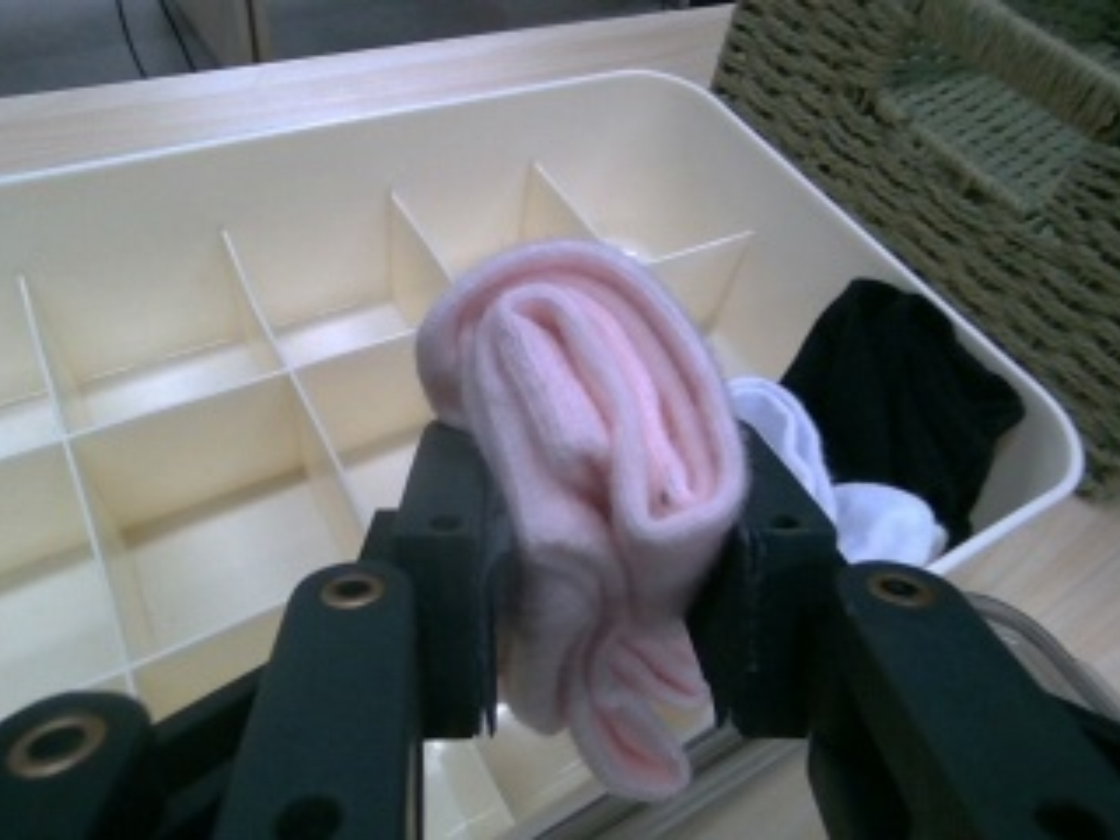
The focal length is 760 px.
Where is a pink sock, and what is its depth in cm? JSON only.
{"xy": [565, 358], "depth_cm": 8.9}
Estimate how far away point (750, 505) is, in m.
0.08
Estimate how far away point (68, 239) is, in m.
0.21
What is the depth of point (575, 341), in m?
0.09
